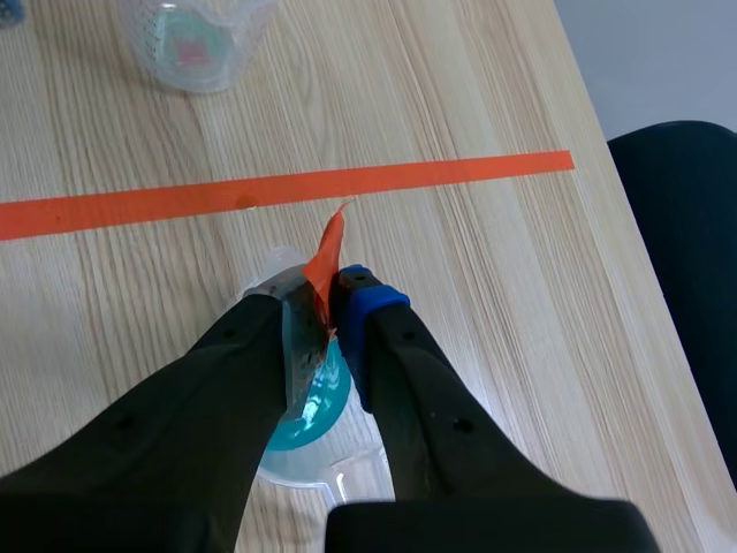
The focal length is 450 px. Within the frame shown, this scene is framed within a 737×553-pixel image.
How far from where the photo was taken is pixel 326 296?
0.12 meters

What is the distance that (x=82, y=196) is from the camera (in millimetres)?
243

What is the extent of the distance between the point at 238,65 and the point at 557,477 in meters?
0.36

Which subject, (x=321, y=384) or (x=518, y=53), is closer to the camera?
(x=321, y=384)

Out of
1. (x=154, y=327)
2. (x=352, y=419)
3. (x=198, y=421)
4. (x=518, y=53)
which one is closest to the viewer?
(x=198, y=421)

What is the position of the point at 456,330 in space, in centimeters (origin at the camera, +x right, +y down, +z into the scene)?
(5.9, 4.1, 32.7)

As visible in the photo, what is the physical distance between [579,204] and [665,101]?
2.421 ft

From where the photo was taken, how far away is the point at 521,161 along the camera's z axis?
1.311 ft

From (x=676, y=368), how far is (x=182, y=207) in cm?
45.2

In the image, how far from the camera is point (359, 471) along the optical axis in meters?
0.27

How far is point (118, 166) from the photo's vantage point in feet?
0.84

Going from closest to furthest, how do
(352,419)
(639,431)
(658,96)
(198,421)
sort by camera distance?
(198,421), (352,419), (639,431), (658,96)

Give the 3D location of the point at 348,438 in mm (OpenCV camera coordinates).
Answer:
(-16, 100, 274)

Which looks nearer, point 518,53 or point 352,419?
point 352,419

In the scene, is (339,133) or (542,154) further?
(542,154)

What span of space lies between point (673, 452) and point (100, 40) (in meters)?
0.54

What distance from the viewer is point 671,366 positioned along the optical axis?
424 millimetres

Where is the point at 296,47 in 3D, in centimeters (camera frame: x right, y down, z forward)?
(-5.7, -16.5, 32.7)

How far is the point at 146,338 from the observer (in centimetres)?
24.1

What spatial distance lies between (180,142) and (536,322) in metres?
0.29

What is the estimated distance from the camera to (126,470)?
55mm

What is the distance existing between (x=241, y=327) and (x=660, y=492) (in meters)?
0.43

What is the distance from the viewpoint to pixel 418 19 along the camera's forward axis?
0.39 metres
